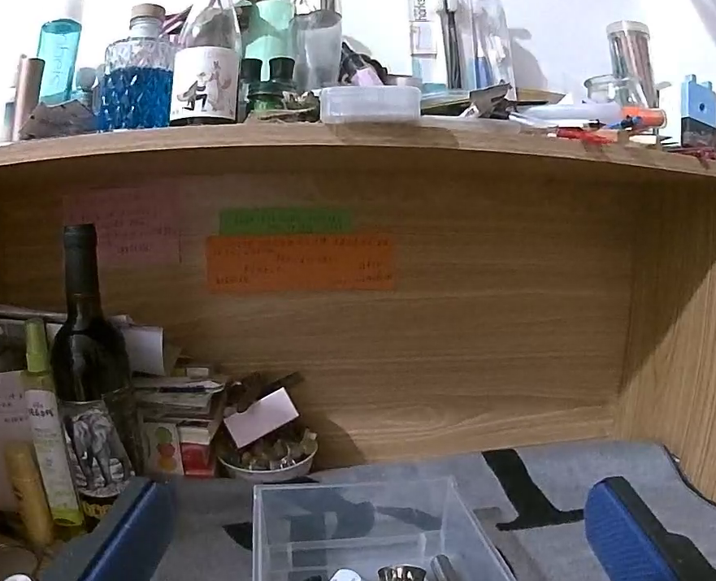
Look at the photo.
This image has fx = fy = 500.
Query: Which of these two is further from the camera: the dark wine bottle, the spot at (327, 327)?
Result: the spot at (327, 327)
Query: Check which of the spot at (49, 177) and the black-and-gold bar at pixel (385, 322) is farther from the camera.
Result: not found
Query: Is the spot at (113, 521) more in the foreground than the spot at (618, 241)? Answer yes or no.
Result: yes
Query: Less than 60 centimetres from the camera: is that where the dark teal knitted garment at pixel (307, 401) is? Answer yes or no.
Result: dark teal knitted garment not visible
Query: For this image, determine the depth of the spot at (432, 34).
Result: around 48.3 centimetres
Query: The crowded shelf at pixel (330, 135) and the spot at (614, 175): which is further from the camera?
Result: the spot at (614, 175)
